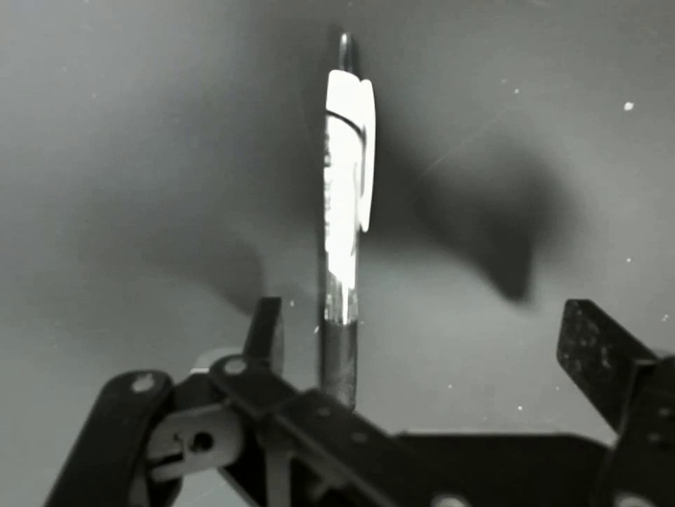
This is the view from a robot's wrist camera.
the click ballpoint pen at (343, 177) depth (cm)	16
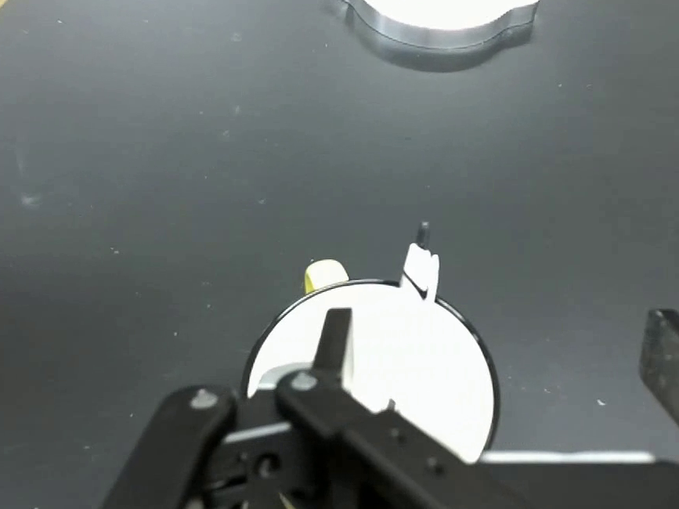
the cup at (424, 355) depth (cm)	22
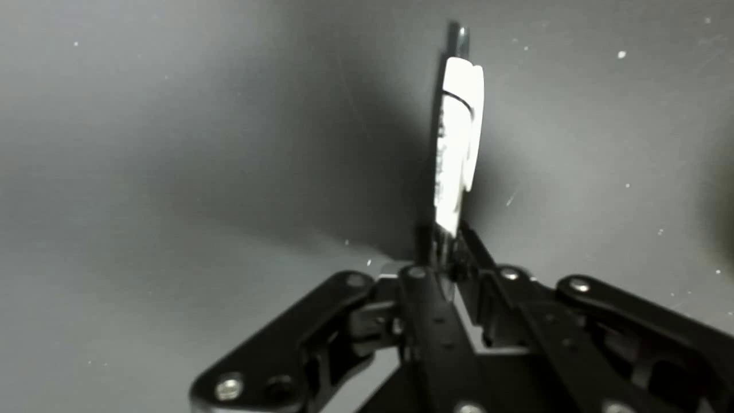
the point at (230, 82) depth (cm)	14
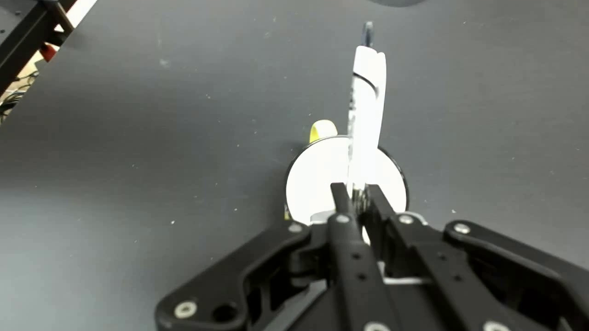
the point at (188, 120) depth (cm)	37
